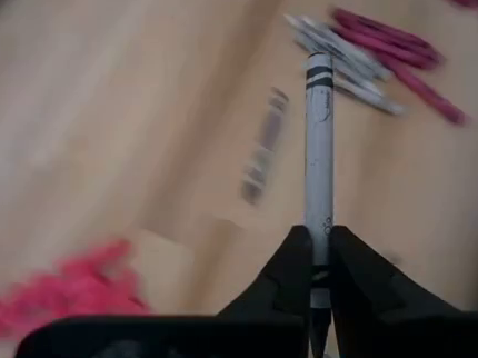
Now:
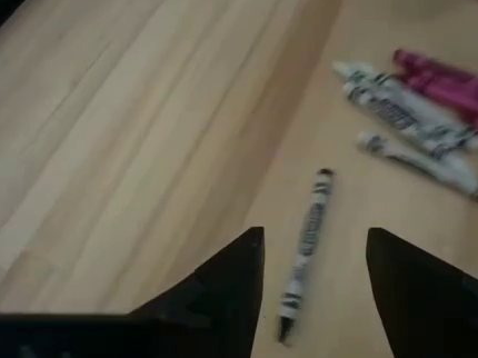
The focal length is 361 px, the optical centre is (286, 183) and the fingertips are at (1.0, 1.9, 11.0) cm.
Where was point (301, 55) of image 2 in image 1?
[262, 10]
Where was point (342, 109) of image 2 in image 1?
[291, 49]
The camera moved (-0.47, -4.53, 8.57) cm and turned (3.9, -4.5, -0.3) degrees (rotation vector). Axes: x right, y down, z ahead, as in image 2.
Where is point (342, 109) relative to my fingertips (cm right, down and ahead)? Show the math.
Match in image 1: (291, 49)
Lens distortion: small
Corrected for the turn = (291, 49) rotated by (-3.9, 4.5, 0.3) degrees = (320, 76)
Shift in y = 76 - 109 = -33 px
Pixels from centre = 76 - 183 = -107 px
Depth = (focal length · move down - pixels from centre · move ahead) / shift = (361 · (-4.53) - (-107) · 8.57) / (-33) = (-1635.33 - (-916.99)) / (-33) = -718.34 / (-33) = 21.8 cm
Right of the camera = (x - centre x) · depth / focal length = (342 - 286) · 21.8 / 361 = 3.4 cm
Down from the camera = (y - centre y) · depth / focal length = (109 - 183) · 21.8 / 361 = -4.5 cm
Offset = (right, down, depth) - fingertips = (3.4, -4.5, 21.8) - (1.0, 1.9, 11.0) = (2.4, -6.4, 10.8) cm
Between the fingers? no
